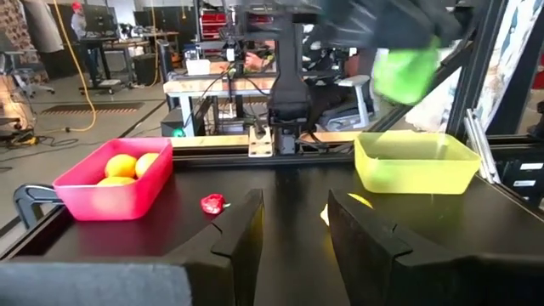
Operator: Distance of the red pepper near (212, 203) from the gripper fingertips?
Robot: The red pepper near (212, 203) is located 33.9cm from the end effector's fingertips.
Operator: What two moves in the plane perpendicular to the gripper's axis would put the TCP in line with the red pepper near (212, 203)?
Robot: In the end effector's frame, pointing the fingers straight at the red pepper near (212, 203) calls for a shift of 10.6cm left and 16.1cm down.
